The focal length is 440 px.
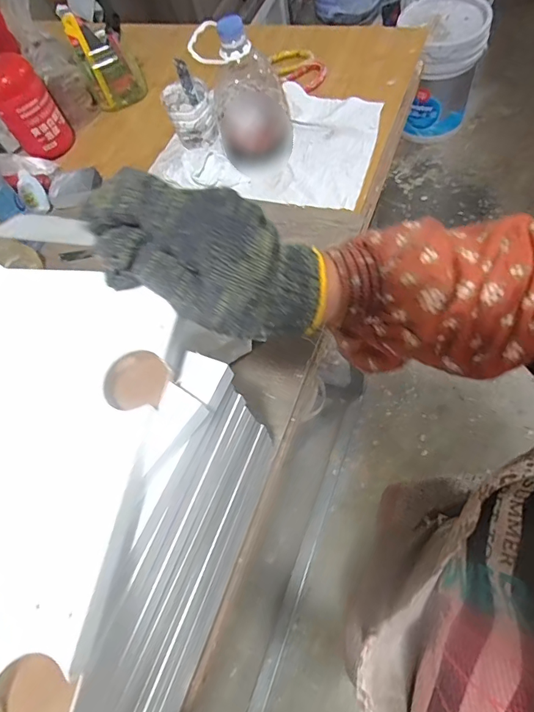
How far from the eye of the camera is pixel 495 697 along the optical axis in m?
0.192

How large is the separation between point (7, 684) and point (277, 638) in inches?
41.65

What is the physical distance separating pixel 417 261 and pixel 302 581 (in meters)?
1.092

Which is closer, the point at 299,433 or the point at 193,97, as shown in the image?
the point at 193,97

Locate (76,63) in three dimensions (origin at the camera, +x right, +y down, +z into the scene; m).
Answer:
(-0.317, -0.488, 0.728)

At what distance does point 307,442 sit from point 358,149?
817 mm

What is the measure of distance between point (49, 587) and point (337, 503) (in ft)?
3.628

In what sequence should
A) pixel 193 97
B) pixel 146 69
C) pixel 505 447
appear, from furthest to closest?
1. pixel 505 447
2. pixel 146 69
3. pixel 193 97

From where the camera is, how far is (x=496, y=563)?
0.718 ft

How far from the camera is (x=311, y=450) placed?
122.9 cm

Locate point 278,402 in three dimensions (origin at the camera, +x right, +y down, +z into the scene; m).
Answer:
(0.012, 0.048, 0.457)

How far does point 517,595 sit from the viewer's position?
7.90 inches

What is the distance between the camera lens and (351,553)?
1176mm

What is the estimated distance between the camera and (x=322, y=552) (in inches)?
46.08

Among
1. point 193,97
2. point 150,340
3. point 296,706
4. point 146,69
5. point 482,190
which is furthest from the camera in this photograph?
point 482,190

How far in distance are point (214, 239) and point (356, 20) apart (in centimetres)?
186.1

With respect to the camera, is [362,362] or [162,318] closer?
[162,318]

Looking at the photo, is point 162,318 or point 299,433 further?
point 299,433

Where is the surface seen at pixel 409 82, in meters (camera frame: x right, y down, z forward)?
(0.220, -0.423, 0.674)

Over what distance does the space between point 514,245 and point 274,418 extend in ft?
0.872

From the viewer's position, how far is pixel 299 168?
0.626 meters

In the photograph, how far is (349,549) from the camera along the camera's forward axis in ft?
3.867

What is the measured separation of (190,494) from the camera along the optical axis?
278 millimetres
